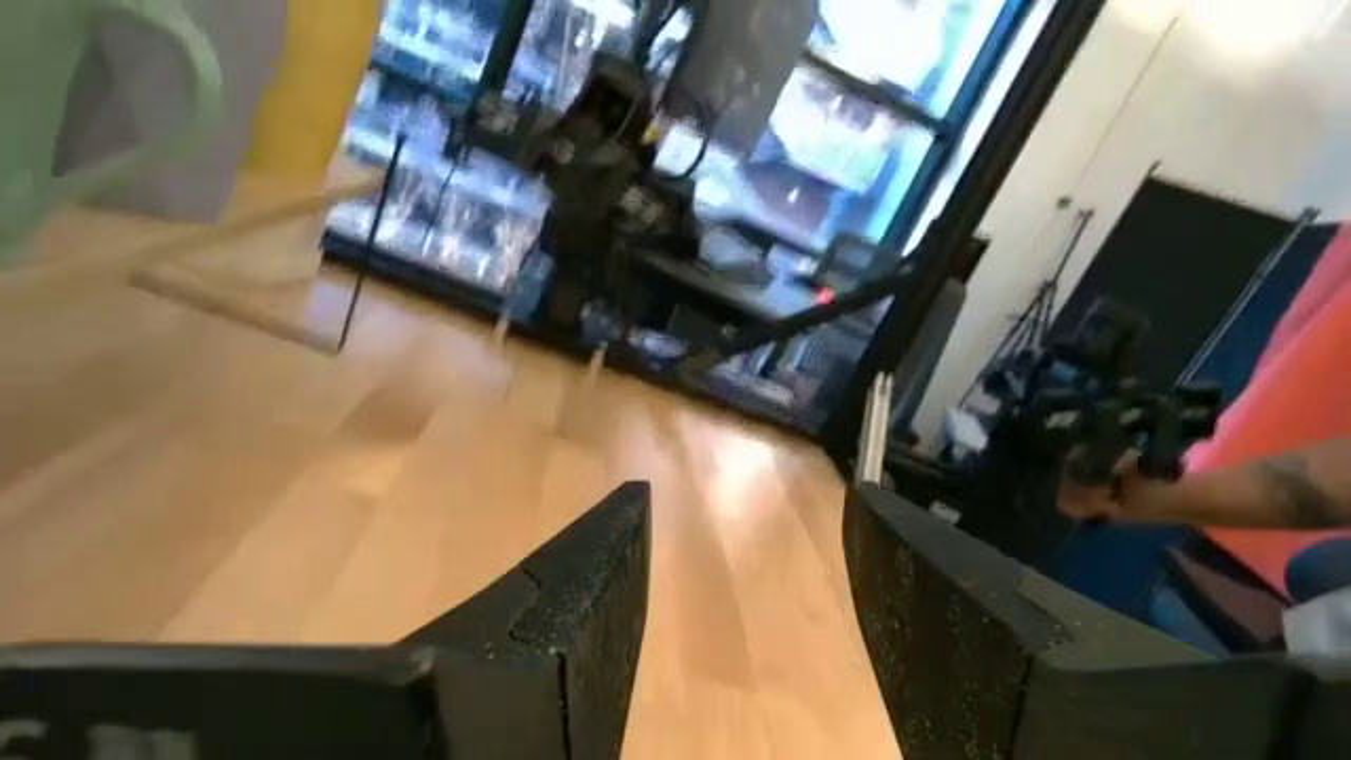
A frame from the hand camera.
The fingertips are 8.2 inches off the table.
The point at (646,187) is 8.3 inches above the table.
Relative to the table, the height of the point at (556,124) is 8.9 inches.
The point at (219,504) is 0.0 inches above the table.
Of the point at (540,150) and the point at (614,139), the point at (614,139) is higher.
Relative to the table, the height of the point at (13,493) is 0.0 inches.
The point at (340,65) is 8.5 inches above the table.
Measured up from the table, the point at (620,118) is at 9.9 inches.
